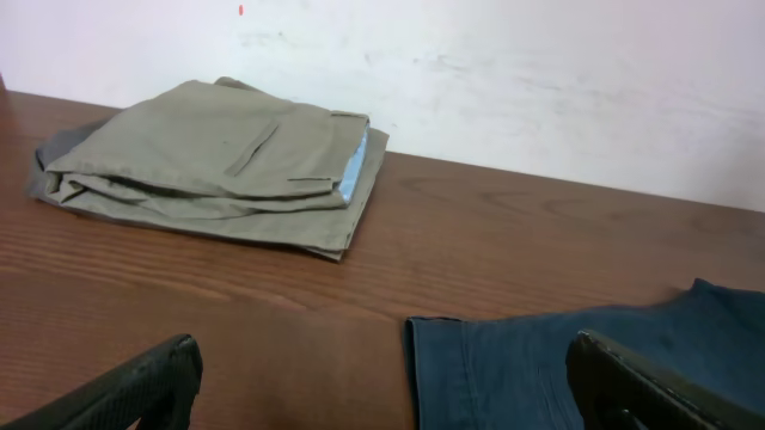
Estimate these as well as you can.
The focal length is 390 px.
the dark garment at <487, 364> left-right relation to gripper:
Right
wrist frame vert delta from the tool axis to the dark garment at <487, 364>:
Down: 15.7 centimeters
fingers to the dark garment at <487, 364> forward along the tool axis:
14.1 centimeters
